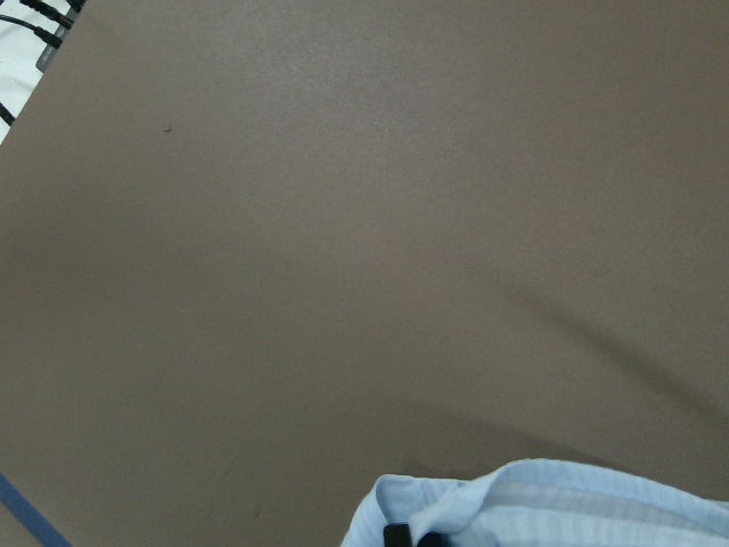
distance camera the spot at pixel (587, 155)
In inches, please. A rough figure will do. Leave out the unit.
8
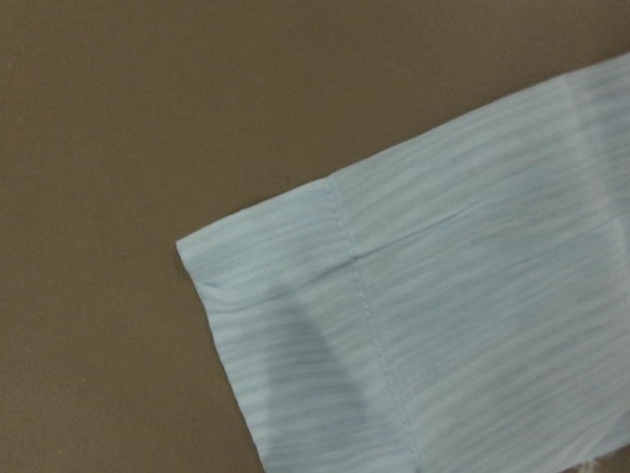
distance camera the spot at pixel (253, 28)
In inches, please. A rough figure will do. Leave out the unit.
6
